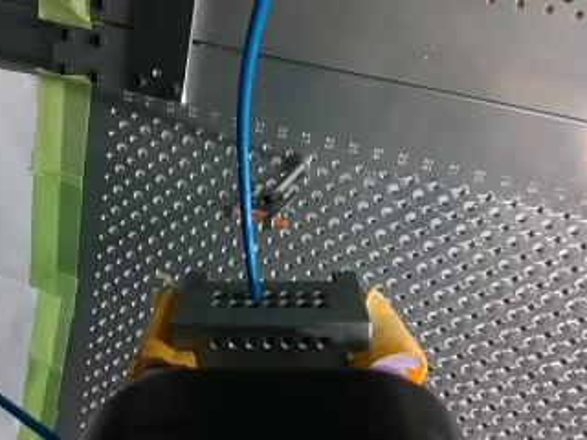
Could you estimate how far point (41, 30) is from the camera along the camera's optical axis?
0.479m

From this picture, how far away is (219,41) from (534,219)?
28.8 centimetres

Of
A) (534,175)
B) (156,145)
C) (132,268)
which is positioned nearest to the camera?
(534,175)

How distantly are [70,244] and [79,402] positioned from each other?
0.179m

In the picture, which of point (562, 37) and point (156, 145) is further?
point (156, 145)

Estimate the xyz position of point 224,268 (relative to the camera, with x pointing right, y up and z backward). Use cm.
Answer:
(-6.3, -4.5, -50.5)

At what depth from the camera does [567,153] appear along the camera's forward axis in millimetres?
429

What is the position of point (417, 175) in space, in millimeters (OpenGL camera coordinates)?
(99, 36, -453)

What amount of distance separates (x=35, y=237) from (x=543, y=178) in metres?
0.456

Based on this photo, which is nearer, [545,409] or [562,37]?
[562,37]

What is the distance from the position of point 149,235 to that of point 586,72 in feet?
1.234

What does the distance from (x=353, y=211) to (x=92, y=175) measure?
240mm

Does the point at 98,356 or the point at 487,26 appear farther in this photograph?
the point at 98,356

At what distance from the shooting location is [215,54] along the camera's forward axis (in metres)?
0.454

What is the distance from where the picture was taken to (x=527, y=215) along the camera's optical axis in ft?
1.465

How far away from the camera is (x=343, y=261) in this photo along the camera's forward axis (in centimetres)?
48.3

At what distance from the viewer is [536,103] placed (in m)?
0.423

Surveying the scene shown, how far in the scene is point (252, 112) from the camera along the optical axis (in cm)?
46.2

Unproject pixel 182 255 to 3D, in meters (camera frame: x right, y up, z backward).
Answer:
(-0.103, -0.033, -0.508)

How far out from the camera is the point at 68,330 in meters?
0.554

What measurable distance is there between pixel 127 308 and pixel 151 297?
3.0 cm

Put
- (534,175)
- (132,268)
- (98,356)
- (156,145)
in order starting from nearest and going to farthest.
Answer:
(534,175)
(156,145)
(132,268)
(98,356)

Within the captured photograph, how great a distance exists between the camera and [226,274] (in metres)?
0.504
